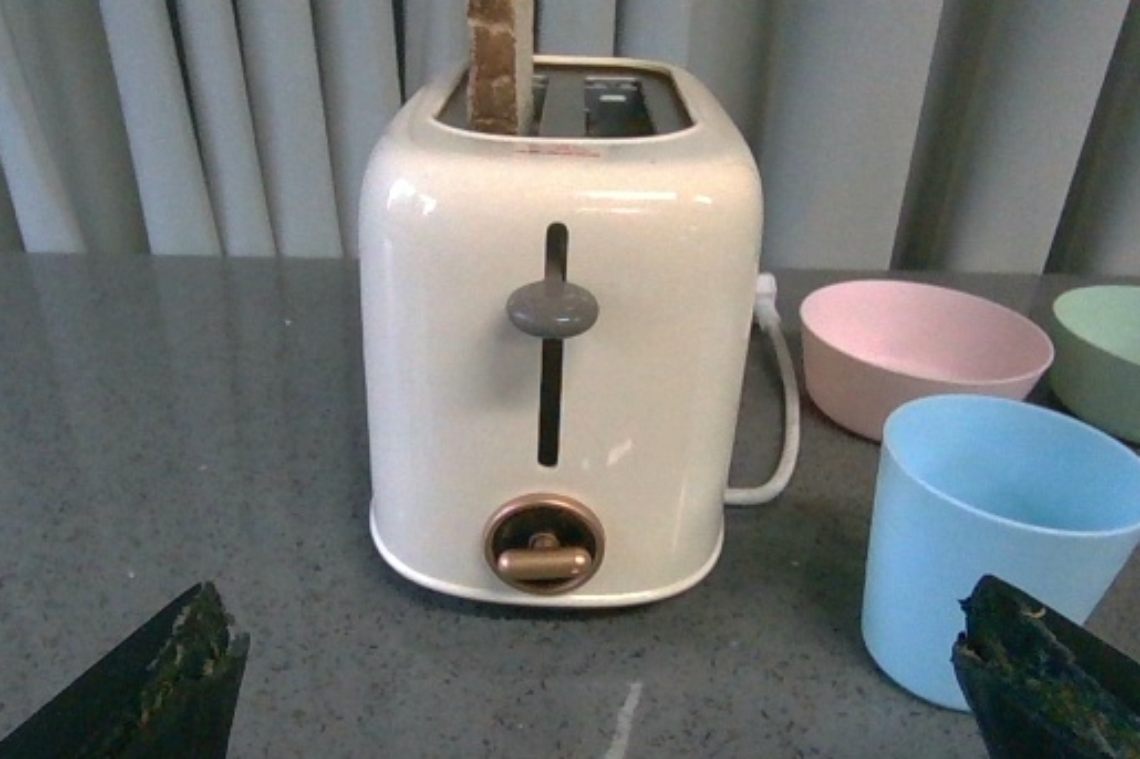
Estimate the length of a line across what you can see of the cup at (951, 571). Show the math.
Physical size ≈ 10.1 cm
Edge pixels: (886, 669), (1058, 414)
Apparent size = √((1058 − 886)² + (669 − 414)²) = 308 px
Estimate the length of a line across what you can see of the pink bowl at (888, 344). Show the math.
Physical size ≈ 11.8 cm
Edge pixels: (804, 366), (1051, 342)
Apparent size = √((1051 − 804)² + (366 − 342)²) = 248 px
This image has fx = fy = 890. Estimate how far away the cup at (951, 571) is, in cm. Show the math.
Depth = focal length × physical size ÷ apparent size = 890 × 10.1 ÷ 308 = 29.2 cm
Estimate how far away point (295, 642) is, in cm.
30.7
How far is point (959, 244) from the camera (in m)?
0.63
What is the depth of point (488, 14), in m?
0.30
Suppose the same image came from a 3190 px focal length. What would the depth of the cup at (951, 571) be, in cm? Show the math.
Depth = focal length × physical size ÷ apparent size = 3190 × 10.1 ÷ 308 = 104.6 cm
